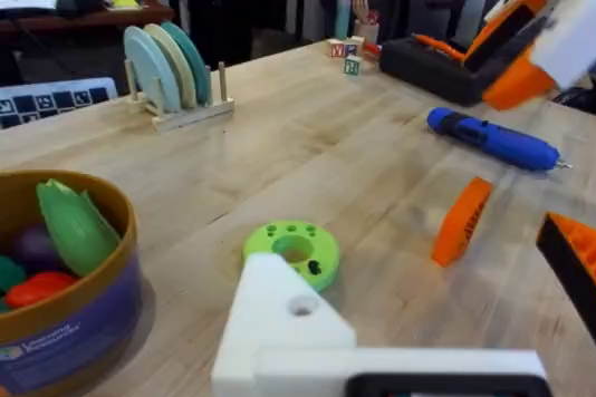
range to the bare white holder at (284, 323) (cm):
10.4
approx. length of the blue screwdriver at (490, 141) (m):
0.209
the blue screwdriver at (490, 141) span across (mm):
46
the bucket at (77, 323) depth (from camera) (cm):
22.9
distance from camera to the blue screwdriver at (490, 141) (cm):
61.8
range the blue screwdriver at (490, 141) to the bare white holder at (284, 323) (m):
0.575
